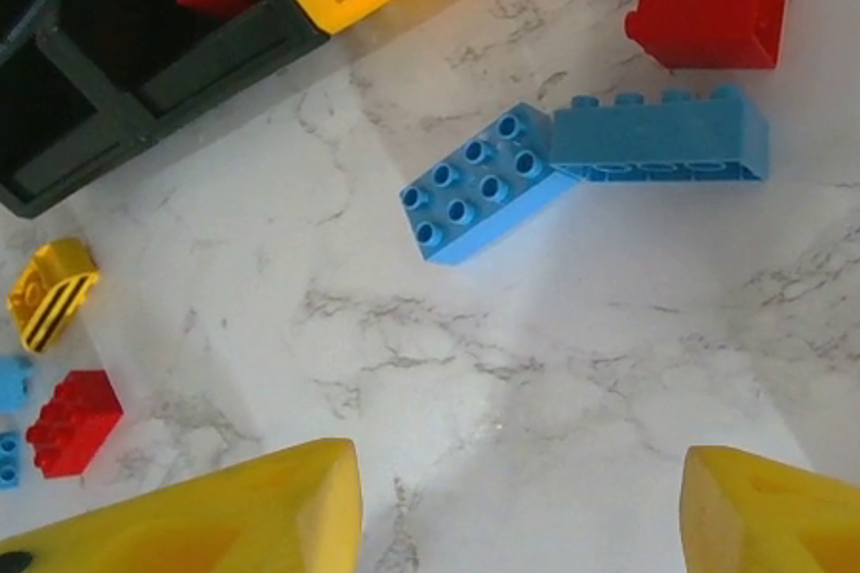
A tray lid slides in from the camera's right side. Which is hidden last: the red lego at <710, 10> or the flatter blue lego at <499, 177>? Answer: The flatter blue lego
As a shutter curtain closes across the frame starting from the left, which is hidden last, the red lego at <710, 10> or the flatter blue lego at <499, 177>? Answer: The red lego
